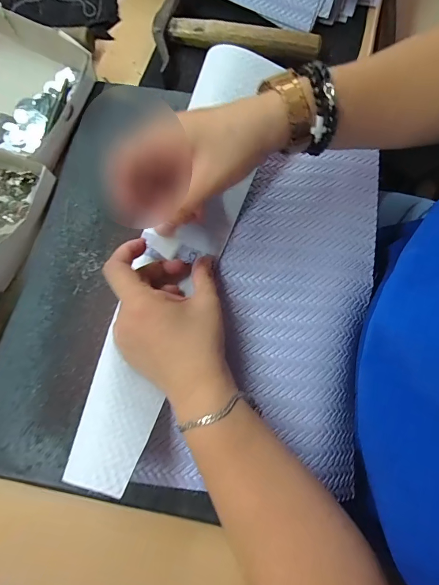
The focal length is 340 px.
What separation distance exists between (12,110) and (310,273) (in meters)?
0.38

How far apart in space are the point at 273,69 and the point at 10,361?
35.9 cm

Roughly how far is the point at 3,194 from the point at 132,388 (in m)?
0.27

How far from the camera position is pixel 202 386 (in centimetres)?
24.8

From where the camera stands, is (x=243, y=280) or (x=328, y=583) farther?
(x=243, y=280)

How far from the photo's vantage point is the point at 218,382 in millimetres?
251

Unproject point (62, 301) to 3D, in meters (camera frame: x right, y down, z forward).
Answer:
(-0.142, 0.009, 0.333)

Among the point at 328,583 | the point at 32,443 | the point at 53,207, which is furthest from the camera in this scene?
the point at 53,207

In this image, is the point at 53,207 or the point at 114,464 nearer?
the point at 114,464

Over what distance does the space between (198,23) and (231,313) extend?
346 millimetres

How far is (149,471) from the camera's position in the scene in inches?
11.16

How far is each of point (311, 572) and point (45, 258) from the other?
1.093 ft

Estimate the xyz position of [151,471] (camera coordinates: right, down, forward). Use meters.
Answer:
(-0.053, 0.145, 0.283)

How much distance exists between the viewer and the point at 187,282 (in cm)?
32.2

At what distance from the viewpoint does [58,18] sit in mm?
459

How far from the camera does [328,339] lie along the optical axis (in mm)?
293

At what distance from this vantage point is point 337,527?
212mm

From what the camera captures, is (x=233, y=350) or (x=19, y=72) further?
(x=19, y=72)

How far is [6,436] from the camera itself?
309 mm

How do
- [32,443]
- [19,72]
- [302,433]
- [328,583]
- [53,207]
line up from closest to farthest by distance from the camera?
[328,583]
[302,433]
[32,443]
[53,207]
[19,72]

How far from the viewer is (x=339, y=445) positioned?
0.28 meters

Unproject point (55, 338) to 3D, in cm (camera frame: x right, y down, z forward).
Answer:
(-14.4, 4.2, 32.4)

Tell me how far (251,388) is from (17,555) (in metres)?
0.24
